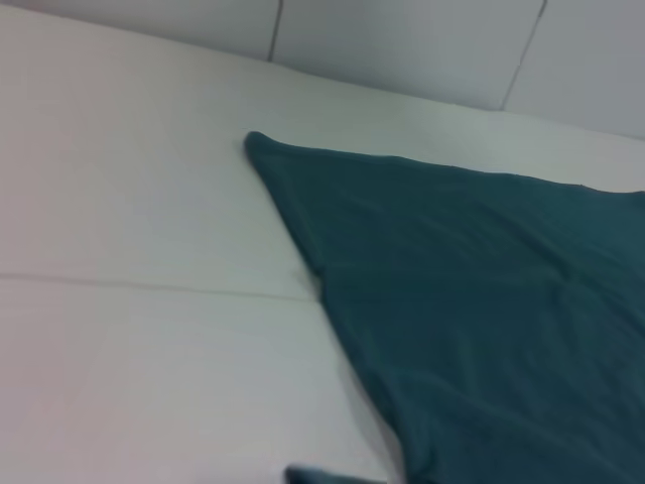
Tell me which of the spot at pixel (255, 241) and the spot at pixel (561, 140) sits nearer to the lens. Tell me briefly. That's the spot at pixel (255, 241).
Estimate, in the real 3D scene, the distance from the spot at pixel (537, 346) to the spot at pixel (545, 326). Tell me briefly. Around 31 millimetres, point to point.
Are the camera and the spot at pixel (537, 346) separated by more than 210 millimetres? Reply YES or NO. YES
Say which is nearer to the lens: the spot at pixel (496, 191) or the spot at pixel (545, 326). Tell me briefly. The spot at pixel (545, 326) is nearer.
What is the distance between the spot at pixel (582, 63) and the spot at pixel (255, 241), measured point to point? Tell me briefly. Somewhere around 802 millimetres.
Estimate how far the spot at pixel (496, 191) lies from the spot at pixel (561, 140) in the physical scene. Tell me briefly. Best guess: 366 millimetres.
Is the spot at pixel (622, 133) at less than 610 millimetres from the camera? Reply YES or NO. NO
